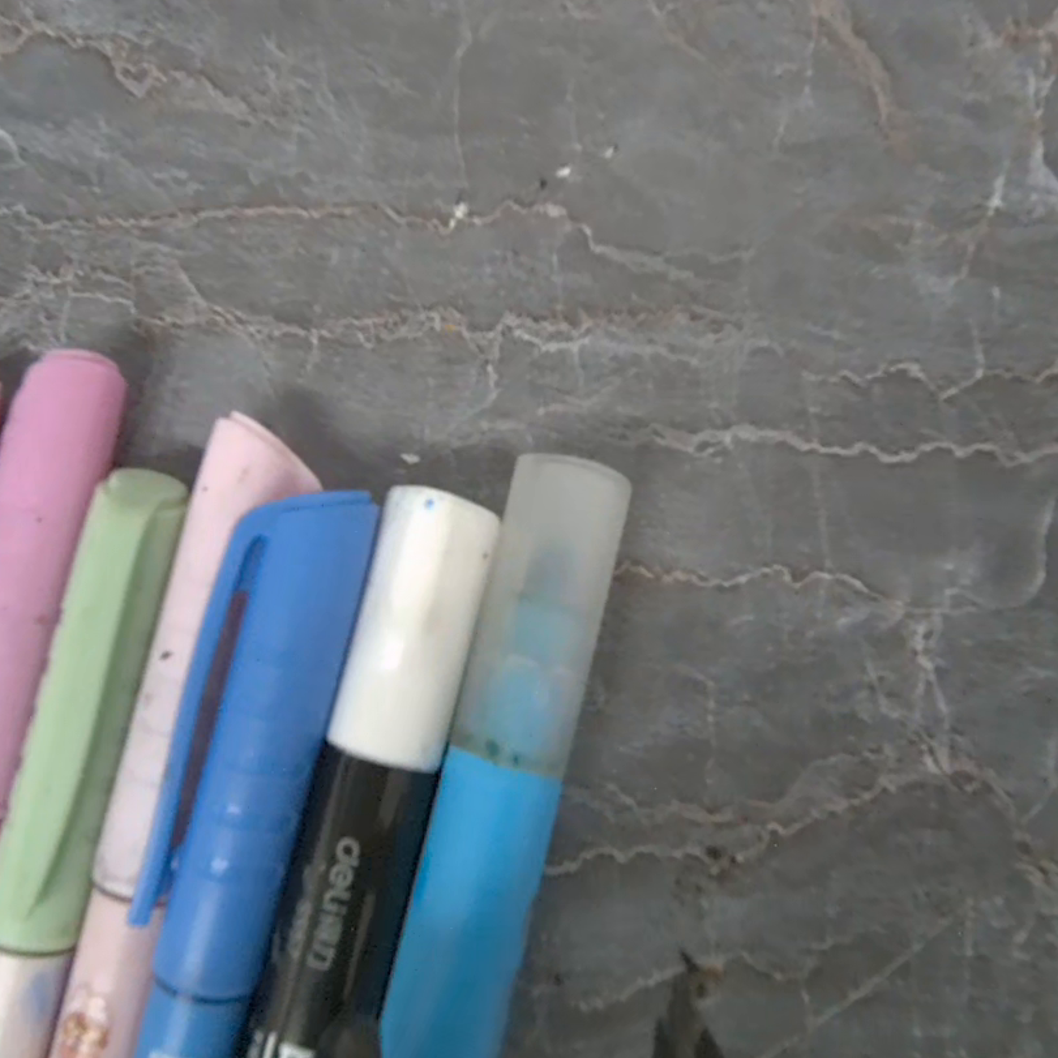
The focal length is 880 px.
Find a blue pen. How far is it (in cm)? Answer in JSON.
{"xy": [288, 587], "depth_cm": 10.7}
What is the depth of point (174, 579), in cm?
11.4
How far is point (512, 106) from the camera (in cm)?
13.0
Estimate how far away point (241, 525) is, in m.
0.108
